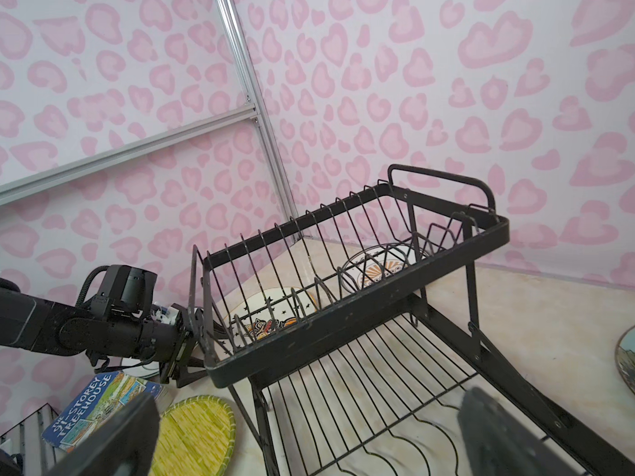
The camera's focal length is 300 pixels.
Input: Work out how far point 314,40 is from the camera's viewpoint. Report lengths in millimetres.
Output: 691
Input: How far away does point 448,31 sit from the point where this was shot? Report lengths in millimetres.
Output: 517
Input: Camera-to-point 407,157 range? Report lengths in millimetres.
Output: 664
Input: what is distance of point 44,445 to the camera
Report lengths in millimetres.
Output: 521
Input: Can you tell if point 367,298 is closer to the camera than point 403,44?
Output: Yes
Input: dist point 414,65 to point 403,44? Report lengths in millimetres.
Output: 41
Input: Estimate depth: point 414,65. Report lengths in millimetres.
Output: 576
